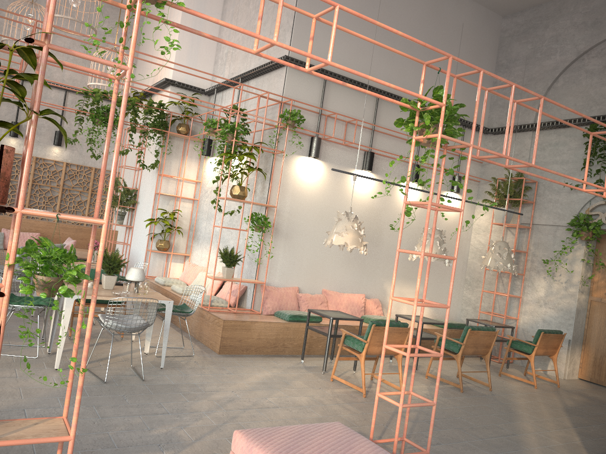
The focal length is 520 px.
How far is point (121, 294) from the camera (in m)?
6.152
